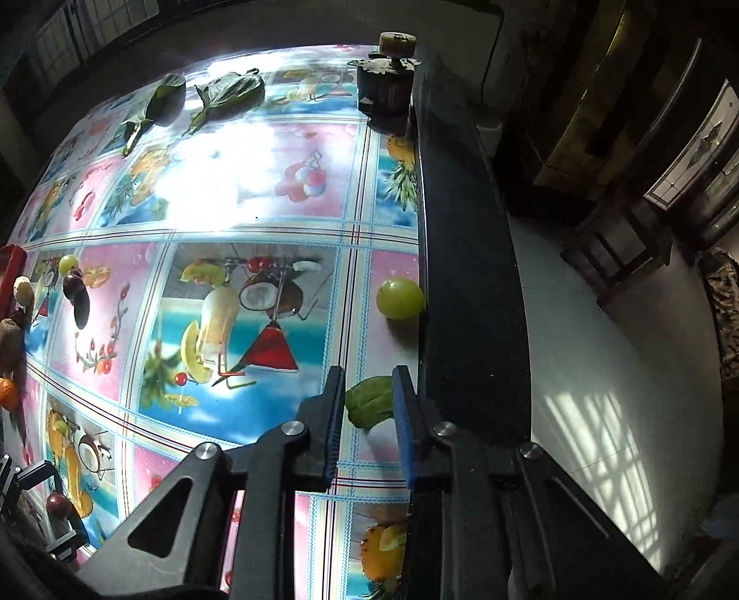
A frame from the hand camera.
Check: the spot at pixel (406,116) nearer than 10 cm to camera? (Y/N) N
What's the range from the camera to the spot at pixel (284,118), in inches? 9.4 in from the camera.
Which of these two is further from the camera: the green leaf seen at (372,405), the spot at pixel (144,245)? That's the spot at pixel (144,245).
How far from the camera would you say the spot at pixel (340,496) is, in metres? It's roughly 0.126 m from the lens.
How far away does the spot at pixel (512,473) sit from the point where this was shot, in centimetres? I'd say 6.1 cm.
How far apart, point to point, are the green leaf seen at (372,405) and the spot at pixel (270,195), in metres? Roughly 0.164 m in a straight line.
